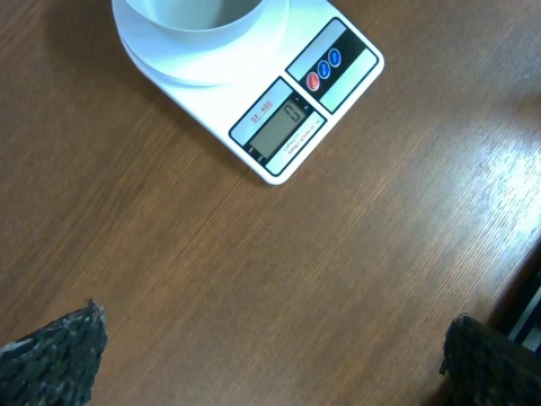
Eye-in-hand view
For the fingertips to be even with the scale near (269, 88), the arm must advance 24.8cm.
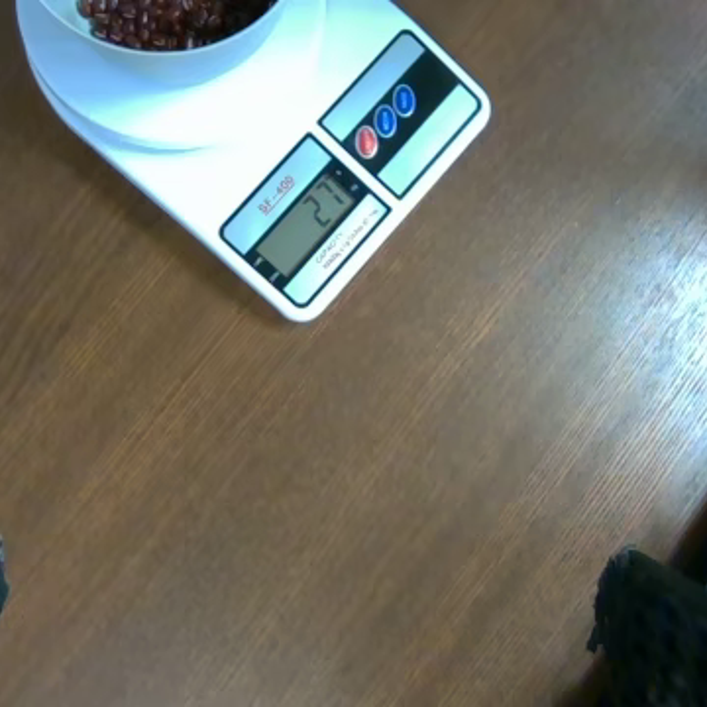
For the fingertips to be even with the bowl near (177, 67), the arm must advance 21.8cm.
